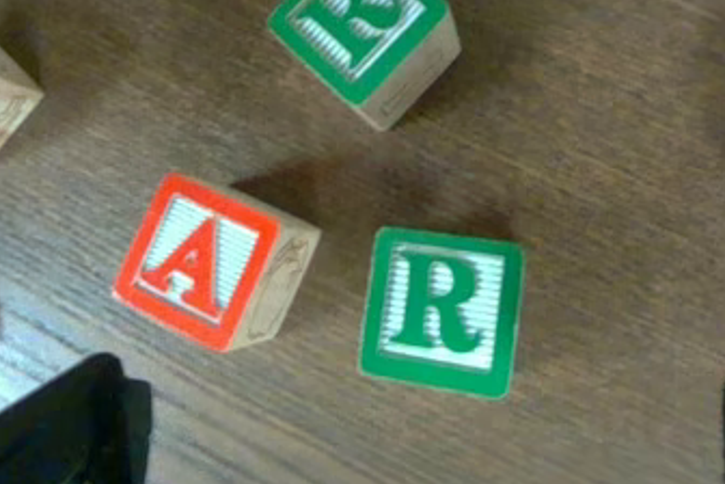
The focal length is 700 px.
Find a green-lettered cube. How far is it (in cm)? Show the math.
Location: (441, 323)
Opposite edges: (368, 301), (518, 322)
Apparent span = sqrt((518 - 368)^2 + (322 - 301)^2) = 151 px
Physical span ≈ 3.0 cm
Depth = focal length * physical span / apparent span = 700 * 3.0 / 151 = 13.9 cm
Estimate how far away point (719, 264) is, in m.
0.16
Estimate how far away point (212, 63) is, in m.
0.19
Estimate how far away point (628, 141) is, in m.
0.17
